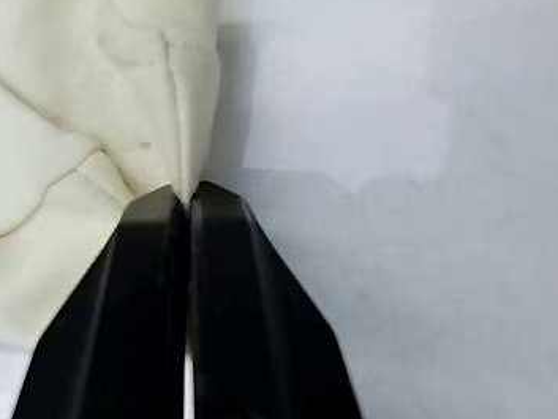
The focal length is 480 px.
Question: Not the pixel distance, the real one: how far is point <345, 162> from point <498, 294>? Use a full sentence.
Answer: The direct distance between point <345, 162> and point <498, 294> works out to 3.6 centimeters.

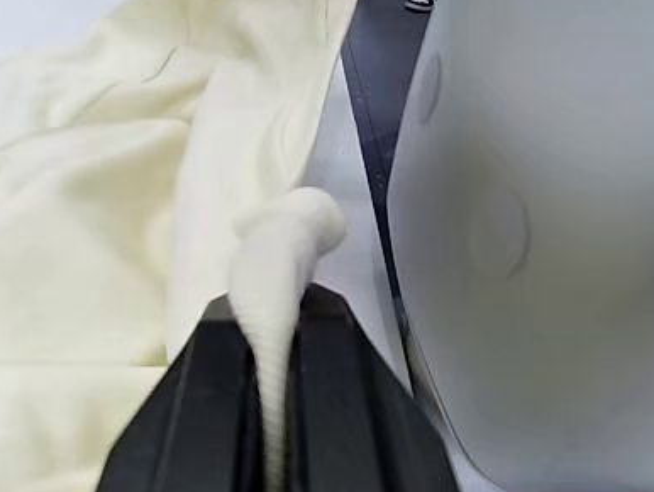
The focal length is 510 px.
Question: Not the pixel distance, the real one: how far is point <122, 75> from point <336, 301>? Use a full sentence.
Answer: The direct distance between point <122, 75> and point <336, 301> works out to 25.5 centimeters.

